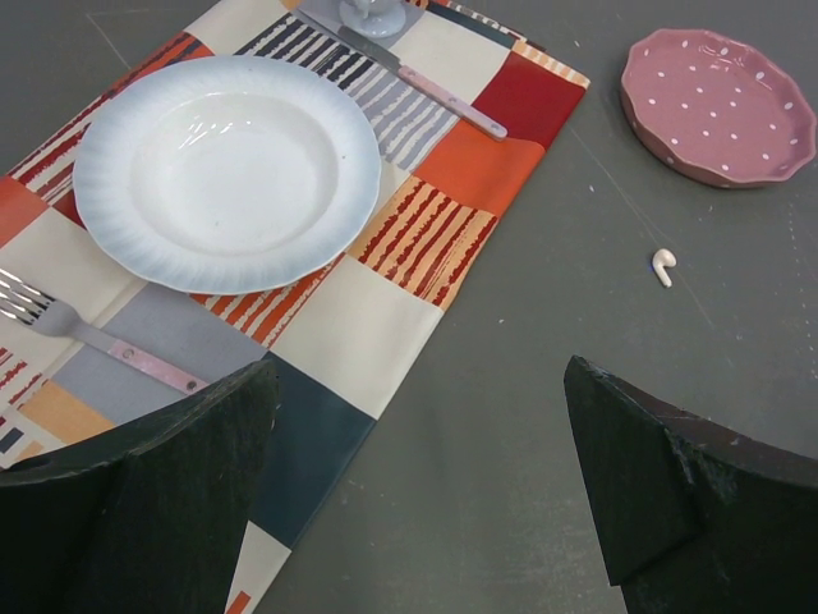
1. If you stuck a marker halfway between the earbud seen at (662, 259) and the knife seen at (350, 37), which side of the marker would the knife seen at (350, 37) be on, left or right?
left
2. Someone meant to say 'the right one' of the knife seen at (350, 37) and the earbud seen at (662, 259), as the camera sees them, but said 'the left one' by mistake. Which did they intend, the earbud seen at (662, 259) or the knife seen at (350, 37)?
the earbud
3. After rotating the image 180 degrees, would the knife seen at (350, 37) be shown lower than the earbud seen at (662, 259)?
yes
